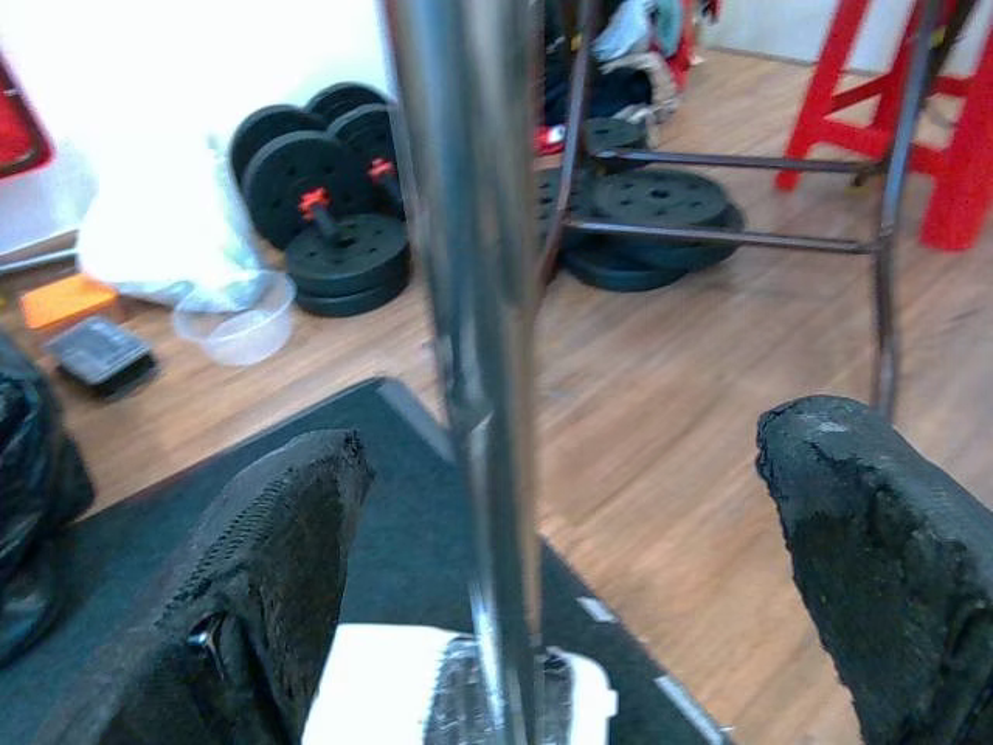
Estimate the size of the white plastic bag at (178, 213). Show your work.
True span ≈ 25.7 cm
Endpoints: (161, 303), (194, 139)
Span in pixels = sqrt((194 - 161)^2 + (303 - 139)^2) = 167 px
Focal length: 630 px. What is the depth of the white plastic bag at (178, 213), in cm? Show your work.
Distance from the camera = focal length * true span / span in pixels = 630 * 25.7 / 167 = 97.0 cm
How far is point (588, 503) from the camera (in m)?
0.671
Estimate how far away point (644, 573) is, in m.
0.605
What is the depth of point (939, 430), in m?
0.704
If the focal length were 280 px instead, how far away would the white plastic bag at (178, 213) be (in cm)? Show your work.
Distance from the camera = focal length * true span / span in pixels = 280 * 25.7 / 167 = 43.1 cm
